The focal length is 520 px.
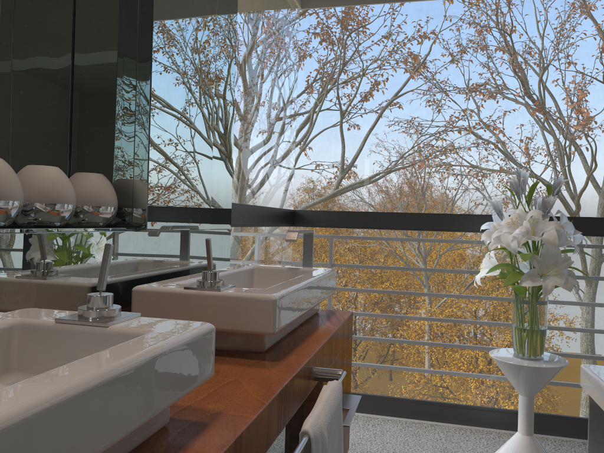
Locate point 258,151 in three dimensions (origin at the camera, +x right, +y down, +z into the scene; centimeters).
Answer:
(-35, -56, 417)

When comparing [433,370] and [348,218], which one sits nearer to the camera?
[348,218]

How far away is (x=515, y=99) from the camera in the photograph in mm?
15792

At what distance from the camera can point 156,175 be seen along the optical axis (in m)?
1.38

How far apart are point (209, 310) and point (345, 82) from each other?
1515cm

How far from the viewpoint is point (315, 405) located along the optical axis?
0.97m

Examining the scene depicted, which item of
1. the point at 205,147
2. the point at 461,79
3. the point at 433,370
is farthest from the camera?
the point at 433,370

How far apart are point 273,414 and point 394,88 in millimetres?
4448

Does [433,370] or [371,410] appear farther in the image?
[433,370]

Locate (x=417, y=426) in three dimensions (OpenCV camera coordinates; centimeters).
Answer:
(59, 104, 265)

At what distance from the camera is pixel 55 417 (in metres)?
0.47

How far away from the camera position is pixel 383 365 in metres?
6.57

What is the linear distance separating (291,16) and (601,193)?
12837 mm

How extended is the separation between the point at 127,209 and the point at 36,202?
0.30m

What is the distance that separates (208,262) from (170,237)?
336 millimetres

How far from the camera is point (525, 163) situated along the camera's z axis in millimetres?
12059

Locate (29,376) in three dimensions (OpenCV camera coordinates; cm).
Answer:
(-41, 23, 78)

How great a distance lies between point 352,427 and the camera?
260cm

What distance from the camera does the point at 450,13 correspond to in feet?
16.2

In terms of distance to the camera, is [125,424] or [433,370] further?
[433,370]

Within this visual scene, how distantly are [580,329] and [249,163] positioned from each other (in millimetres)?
3678

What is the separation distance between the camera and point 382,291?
7.11 meters

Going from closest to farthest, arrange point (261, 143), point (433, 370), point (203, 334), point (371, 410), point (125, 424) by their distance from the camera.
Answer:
point (125, 424) < point (203, 334) < point (371, 410) < point (433, 370) < point (261, 143)
